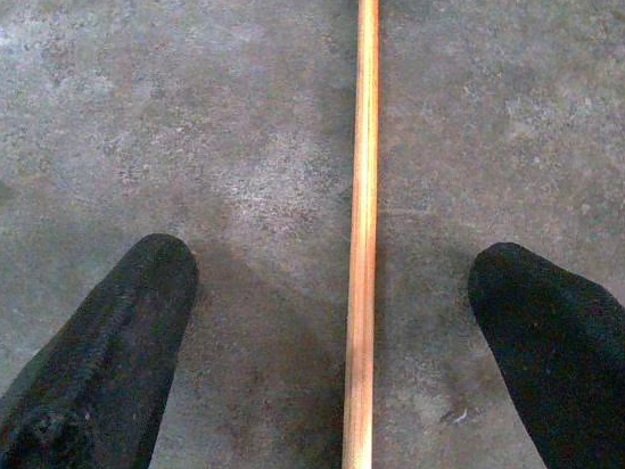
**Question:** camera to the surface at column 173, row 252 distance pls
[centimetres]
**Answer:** 9.1

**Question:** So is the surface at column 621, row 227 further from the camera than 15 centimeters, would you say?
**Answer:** No

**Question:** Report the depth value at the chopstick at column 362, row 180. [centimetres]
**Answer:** 11.3

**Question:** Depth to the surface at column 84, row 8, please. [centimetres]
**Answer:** 13.3

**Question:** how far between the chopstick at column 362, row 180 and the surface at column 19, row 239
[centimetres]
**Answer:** 8.5

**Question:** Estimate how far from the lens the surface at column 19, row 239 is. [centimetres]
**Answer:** 10.9

